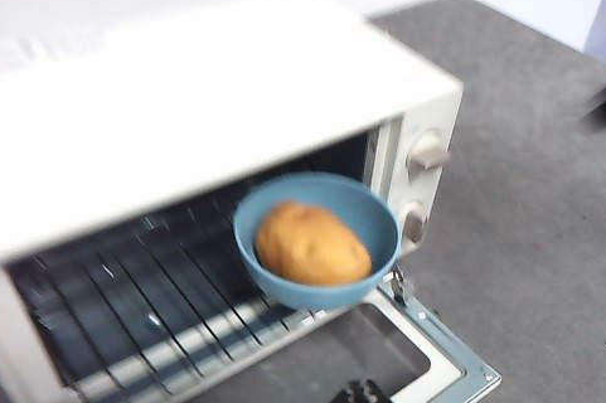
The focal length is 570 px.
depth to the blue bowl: 45cm
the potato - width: 9cm
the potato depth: 41cm
